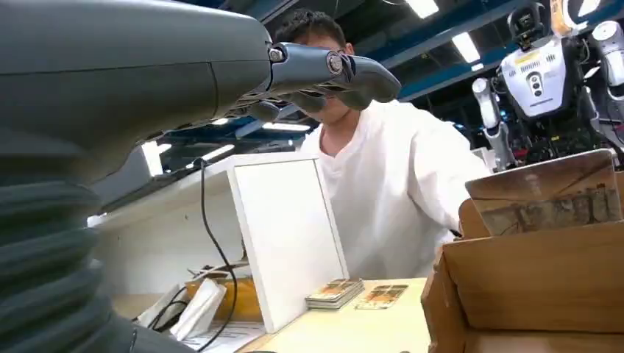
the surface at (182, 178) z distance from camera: 51.8 cm.
